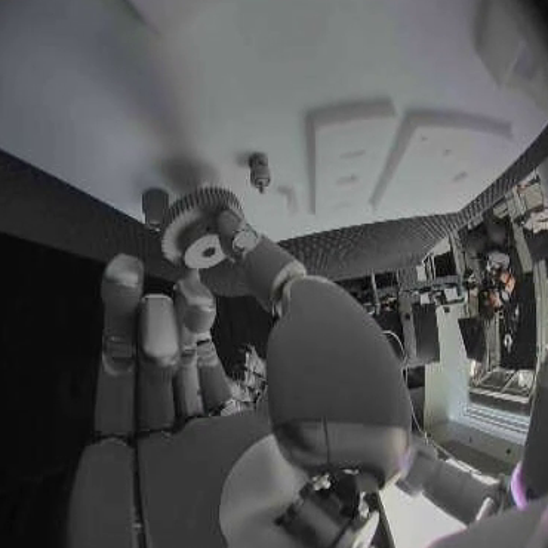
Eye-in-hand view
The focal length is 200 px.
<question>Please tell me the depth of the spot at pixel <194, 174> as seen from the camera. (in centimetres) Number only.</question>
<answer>13.3</answer>
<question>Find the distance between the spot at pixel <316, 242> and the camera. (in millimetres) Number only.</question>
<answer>309</answer>
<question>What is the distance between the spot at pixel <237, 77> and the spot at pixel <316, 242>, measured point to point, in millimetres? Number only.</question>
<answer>247</answer>
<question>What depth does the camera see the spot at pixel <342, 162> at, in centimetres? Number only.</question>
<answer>13.4</answer>
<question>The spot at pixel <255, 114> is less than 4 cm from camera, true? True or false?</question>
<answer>false</answer>
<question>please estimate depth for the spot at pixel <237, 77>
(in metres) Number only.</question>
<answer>0.077</answer>
